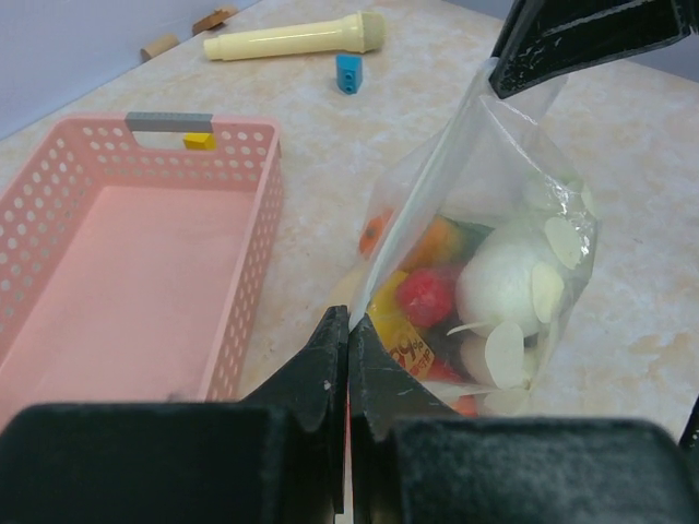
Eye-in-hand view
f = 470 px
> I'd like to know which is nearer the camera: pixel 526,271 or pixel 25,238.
pixel 526,271
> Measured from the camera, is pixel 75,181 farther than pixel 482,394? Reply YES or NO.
YES
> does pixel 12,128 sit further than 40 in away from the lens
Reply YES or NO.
NO
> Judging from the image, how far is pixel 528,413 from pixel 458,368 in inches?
6.1 in
